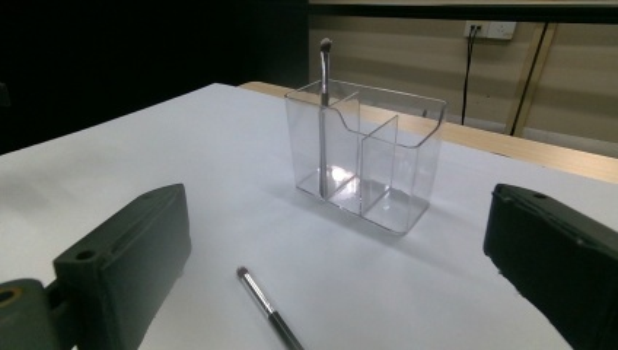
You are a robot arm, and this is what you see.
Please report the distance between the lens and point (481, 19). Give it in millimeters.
894 millimeters.
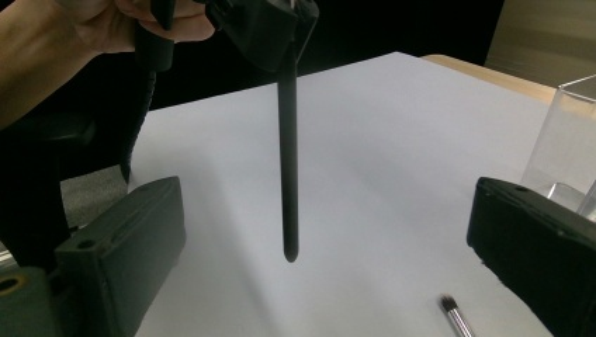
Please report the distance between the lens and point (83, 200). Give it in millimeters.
1467 millimeters.
